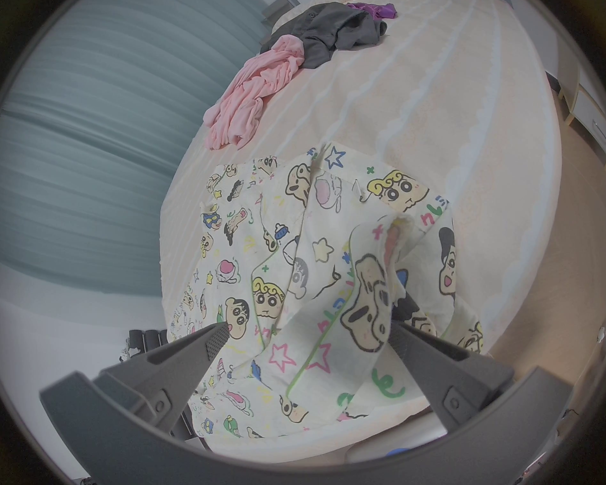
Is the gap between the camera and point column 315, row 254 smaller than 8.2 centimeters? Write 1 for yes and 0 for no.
0
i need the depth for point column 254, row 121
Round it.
30 centimeters
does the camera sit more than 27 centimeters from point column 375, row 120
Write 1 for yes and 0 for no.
0
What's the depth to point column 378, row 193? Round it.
13 centimeters
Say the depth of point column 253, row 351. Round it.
17 centimeters
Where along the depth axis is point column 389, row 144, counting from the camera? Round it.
13 centimeters
